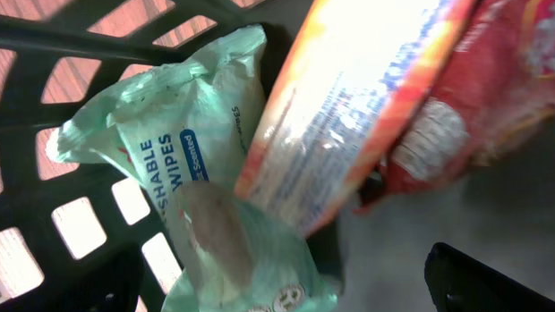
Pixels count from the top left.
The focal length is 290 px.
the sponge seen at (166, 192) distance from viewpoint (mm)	Not in frame.
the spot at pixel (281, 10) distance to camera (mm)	104
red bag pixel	(496, 93)
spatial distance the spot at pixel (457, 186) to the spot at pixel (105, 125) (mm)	128
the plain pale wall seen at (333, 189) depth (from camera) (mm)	Not in this picture.
